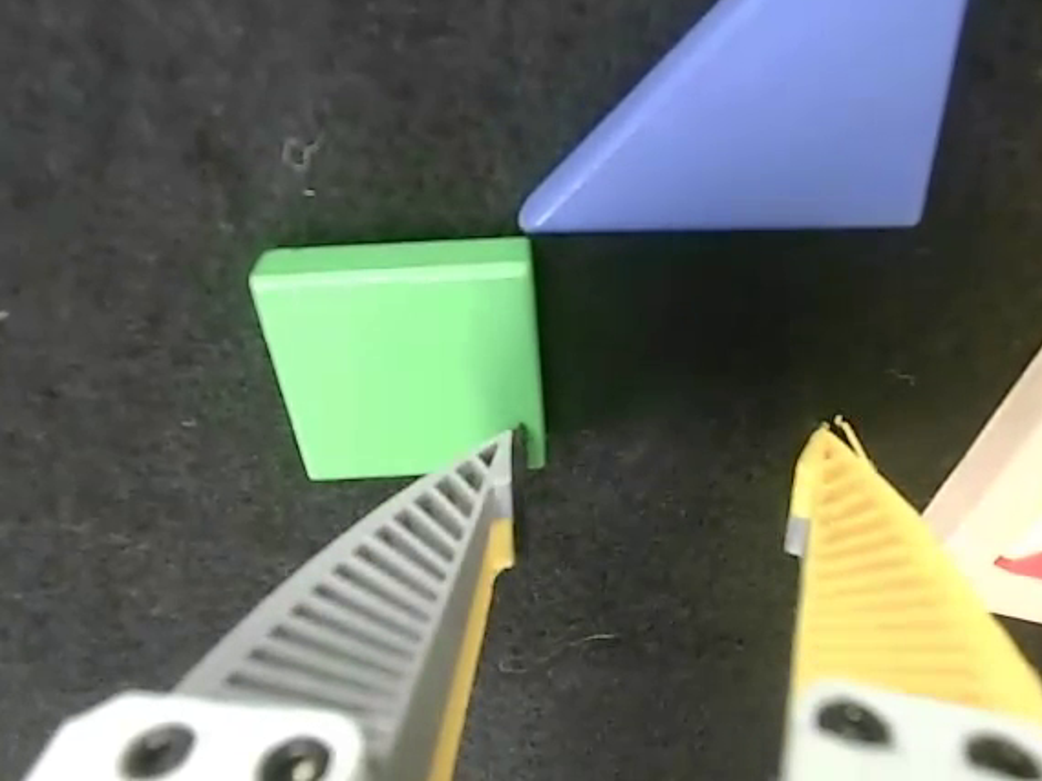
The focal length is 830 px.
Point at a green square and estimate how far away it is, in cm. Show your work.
Pixel: (399, 353)
Endpoints: (272, 367), (539, 349)
Apparent size = sqrt((539 - 272)^2 + (367 - 349)^2) = 268 px
Real size: about 3.6 cm
Depth = focal length * real size / apparent size = 830 * 3.6 / 268 = 11.1 cm
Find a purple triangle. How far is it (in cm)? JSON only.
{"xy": [785, 88], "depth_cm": 9.1}
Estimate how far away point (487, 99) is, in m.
0.099
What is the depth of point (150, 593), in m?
0.152
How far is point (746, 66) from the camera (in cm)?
9.0
